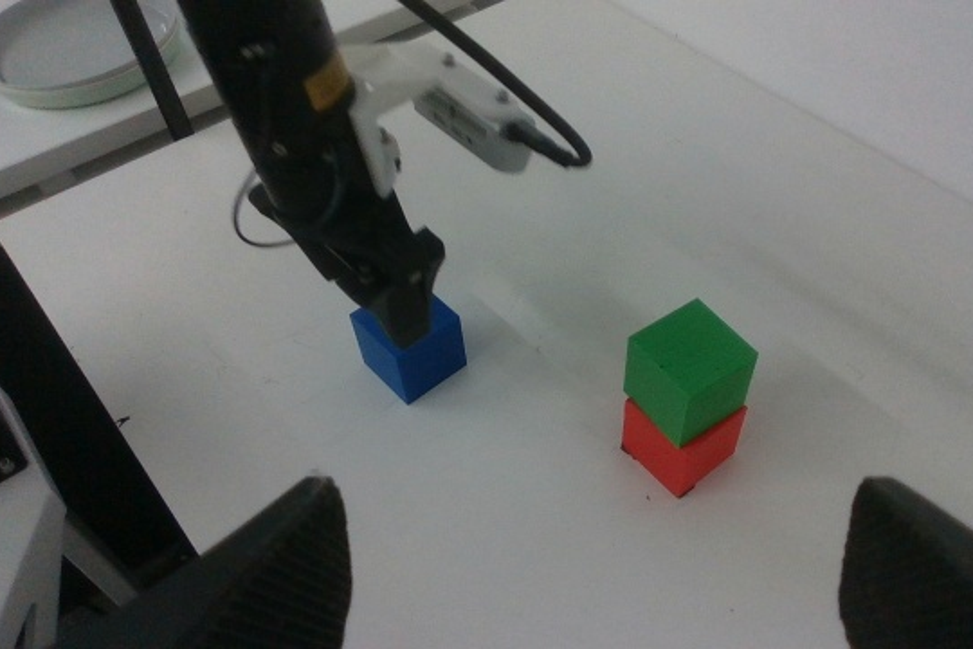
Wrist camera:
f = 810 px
1. The red cube closer than 20in to the fingertips? Return a boolean.
True
